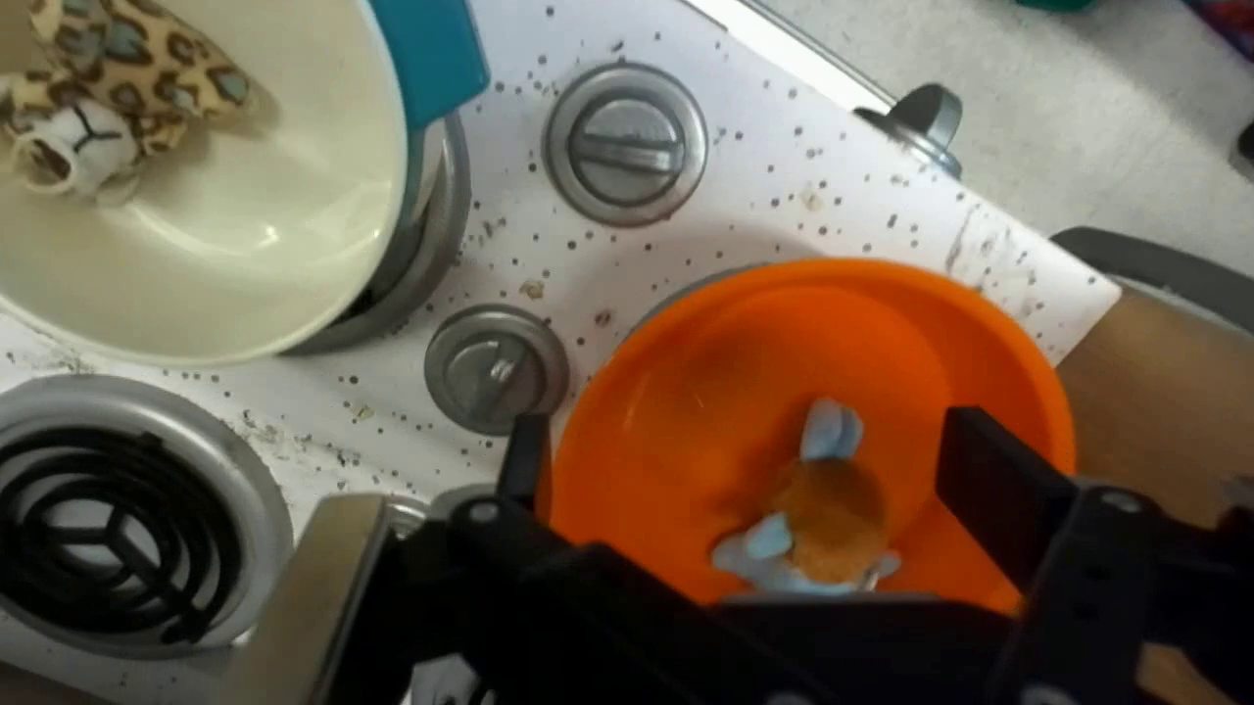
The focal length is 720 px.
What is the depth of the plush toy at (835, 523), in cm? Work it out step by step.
Physical span ≈ 4.6 cm
Endpoints: (780, 485), (898, 567)
Apparent span = √((898 − 780)² + (567 − 485)²) = 144 px
Distance from the camera = focal length × physical span / apparent span = 720 × 4.6 / 144 = 23.0 cm
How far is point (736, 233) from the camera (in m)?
0.253
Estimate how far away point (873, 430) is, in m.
0.248
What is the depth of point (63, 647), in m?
0.322
